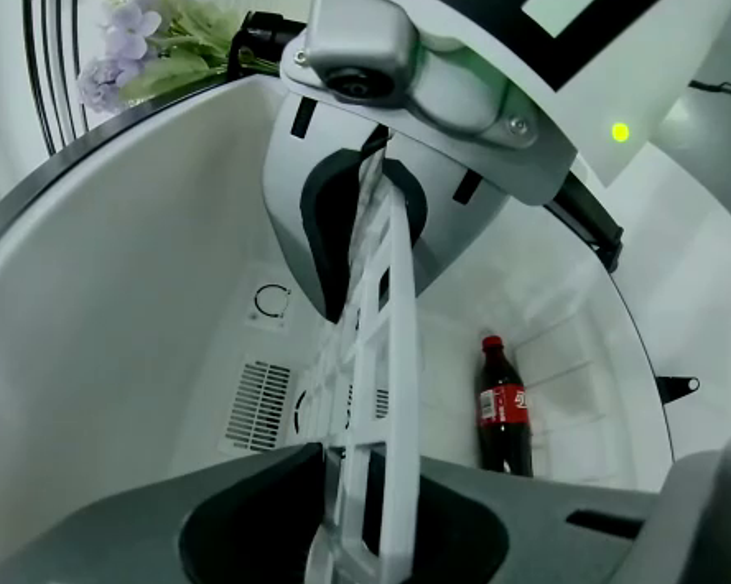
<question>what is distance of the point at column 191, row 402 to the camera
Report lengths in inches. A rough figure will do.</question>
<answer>7</answer>
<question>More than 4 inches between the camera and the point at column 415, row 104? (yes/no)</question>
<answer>No</answer>
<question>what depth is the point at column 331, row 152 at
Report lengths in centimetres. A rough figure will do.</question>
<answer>9</answer>
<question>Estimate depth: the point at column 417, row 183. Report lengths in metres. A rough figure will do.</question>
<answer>0.09</answer>
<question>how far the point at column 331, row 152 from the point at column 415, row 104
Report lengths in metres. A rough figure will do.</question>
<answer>0.03</answer>
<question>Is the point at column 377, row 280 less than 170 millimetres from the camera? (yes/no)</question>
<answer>Yes</answer>
